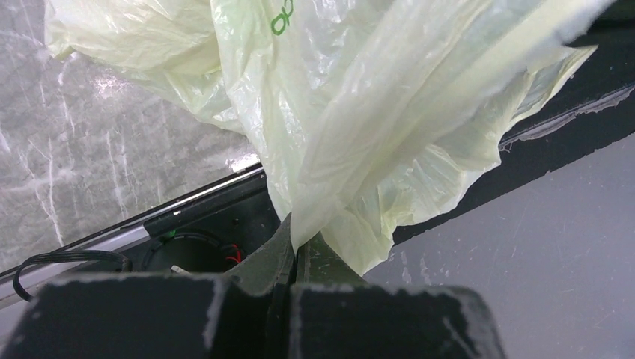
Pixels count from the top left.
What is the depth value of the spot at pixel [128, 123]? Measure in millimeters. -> 232
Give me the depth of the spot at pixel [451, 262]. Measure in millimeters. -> 337
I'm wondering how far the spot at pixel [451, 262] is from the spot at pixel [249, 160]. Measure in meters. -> 0.233
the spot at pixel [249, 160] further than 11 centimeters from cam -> Yes.
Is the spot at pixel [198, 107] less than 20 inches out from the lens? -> Yes.
